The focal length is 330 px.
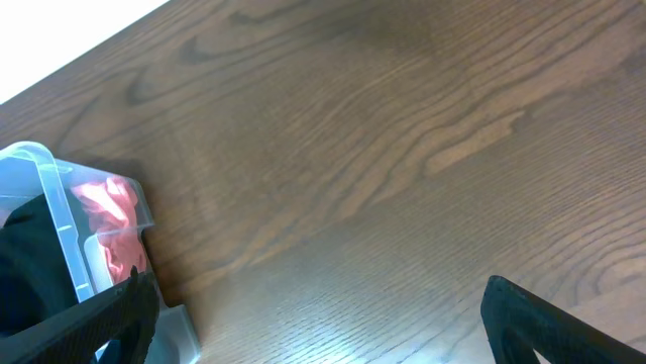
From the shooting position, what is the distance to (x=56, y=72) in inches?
17.29

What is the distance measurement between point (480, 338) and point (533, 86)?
0.880 feet

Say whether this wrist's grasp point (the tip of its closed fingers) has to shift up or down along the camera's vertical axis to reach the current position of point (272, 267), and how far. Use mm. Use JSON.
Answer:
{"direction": "down", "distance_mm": 64}

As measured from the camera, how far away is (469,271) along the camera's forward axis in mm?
340

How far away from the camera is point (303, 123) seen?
38.0cm

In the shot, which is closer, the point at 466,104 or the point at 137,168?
the point at 466,104

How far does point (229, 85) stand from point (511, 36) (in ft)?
1.059

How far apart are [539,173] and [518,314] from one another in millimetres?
316

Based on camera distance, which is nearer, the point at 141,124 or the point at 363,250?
the point at 363,250

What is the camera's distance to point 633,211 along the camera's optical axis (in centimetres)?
32.1

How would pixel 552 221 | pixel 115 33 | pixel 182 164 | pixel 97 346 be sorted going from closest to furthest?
pixel 97 346 < pixel 552 221 < pixel 182 164 < pixel 115 33

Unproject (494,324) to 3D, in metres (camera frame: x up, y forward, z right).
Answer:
(-0.040, 0.090, 0.048)

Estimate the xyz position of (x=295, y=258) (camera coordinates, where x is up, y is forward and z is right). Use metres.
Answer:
(-0.087, 0.369, -0.028)

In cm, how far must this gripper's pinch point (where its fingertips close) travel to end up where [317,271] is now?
27.7

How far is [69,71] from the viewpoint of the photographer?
1.432ft

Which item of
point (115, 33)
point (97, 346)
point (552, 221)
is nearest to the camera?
point (97, 346)

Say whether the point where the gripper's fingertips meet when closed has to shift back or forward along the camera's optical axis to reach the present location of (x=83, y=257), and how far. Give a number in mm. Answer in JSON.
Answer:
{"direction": "forward", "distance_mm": 177}

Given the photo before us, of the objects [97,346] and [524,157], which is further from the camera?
[524,157]

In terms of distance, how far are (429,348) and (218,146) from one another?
32.5 centimetres

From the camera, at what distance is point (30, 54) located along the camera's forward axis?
40.4 centimetres

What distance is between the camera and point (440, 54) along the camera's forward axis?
0.361 meters

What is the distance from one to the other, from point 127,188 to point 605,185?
51.6 cm

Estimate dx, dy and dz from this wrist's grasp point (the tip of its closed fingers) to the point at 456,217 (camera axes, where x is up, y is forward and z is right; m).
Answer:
(-0.005, 0.251, 0.145)

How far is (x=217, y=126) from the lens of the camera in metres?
0.396

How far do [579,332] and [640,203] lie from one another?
0.369m

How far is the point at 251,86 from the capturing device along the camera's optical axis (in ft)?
1.290

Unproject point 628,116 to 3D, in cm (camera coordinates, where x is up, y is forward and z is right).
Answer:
(6.4, 32.8, 31.1)
